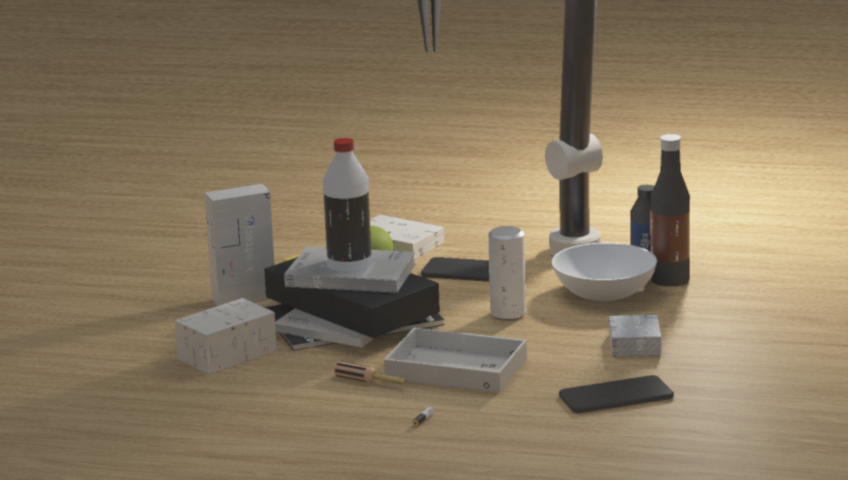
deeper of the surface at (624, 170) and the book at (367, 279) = surface at (624, 170)
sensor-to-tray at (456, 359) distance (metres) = 3.31
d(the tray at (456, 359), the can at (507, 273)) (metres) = 0.18
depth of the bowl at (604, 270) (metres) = 3.59
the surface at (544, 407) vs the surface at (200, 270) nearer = surface at (544, 407)
